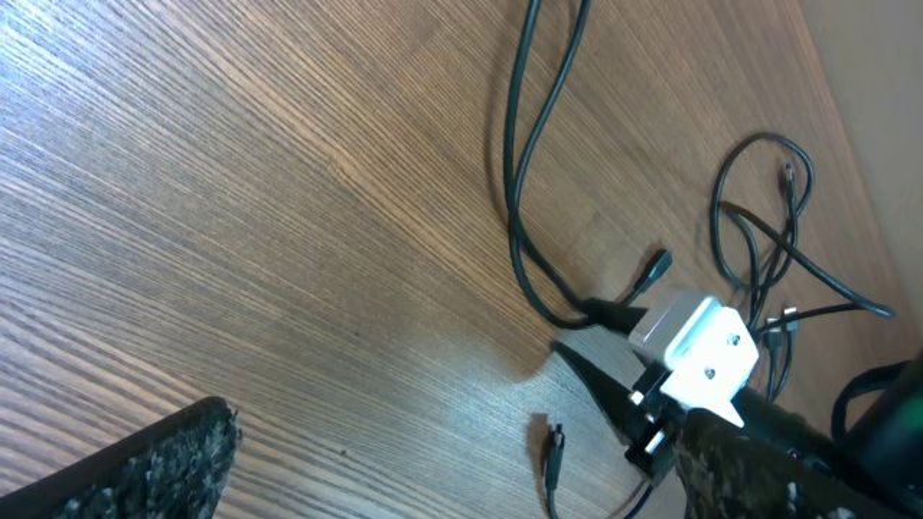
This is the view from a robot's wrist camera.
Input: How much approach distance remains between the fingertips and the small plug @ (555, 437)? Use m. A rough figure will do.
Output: roughly 0.19 m
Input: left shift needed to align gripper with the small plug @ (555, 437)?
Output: no
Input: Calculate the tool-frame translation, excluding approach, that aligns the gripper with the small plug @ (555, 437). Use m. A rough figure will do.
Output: right 0.07 m; down 0.20 m
